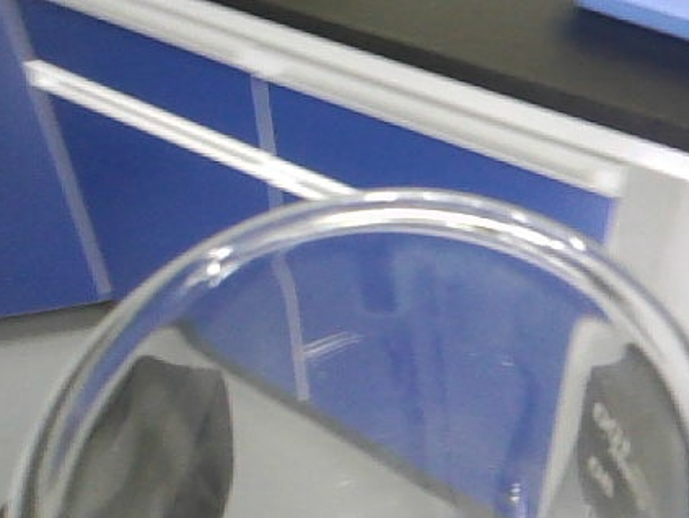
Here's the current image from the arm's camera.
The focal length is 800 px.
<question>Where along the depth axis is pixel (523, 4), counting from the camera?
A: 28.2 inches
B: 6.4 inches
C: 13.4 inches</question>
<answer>A</answer>
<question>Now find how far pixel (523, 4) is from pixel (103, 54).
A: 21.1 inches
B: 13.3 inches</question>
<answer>A</answer>
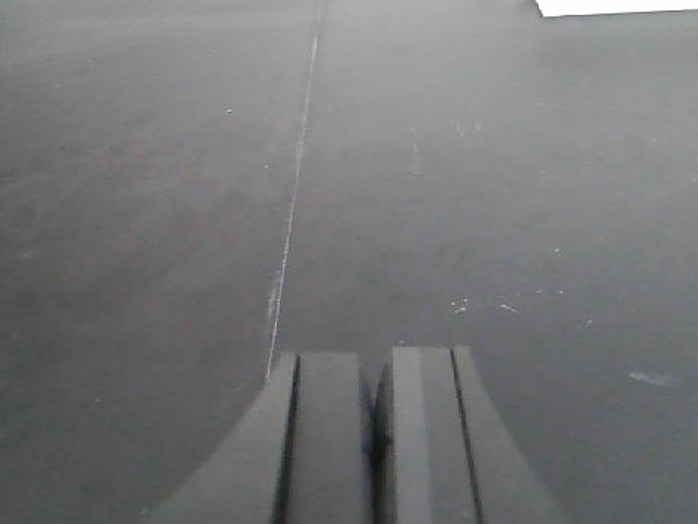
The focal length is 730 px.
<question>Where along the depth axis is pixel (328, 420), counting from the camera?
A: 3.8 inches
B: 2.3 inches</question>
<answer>A</answer>
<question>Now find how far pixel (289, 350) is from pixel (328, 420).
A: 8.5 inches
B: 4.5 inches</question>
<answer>A</answer>
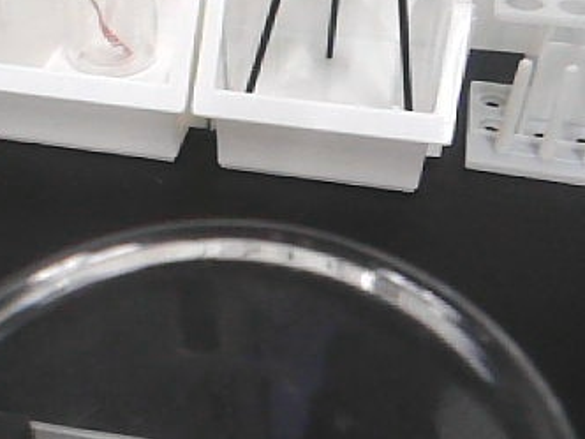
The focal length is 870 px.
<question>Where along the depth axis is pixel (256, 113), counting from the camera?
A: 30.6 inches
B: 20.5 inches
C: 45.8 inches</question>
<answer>B</answer>
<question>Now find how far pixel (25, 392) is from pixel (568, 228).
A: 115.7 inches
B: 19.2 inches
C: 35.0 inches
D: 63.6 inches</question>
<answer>B</answer>
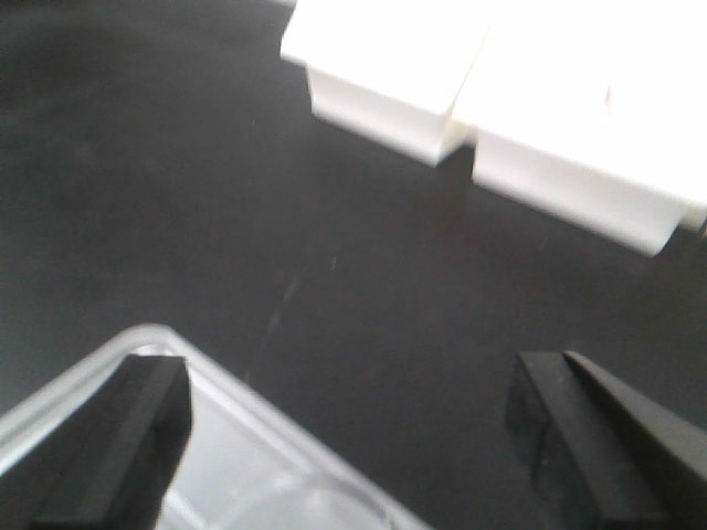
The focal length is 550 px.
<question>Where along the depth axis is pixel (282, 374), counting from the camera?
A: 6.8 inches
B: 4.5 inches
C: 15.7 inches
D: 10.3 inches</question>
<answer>D</answer>
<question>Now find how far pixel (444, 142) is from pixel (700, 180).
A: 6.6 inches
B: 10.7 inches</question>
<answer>A</answer>
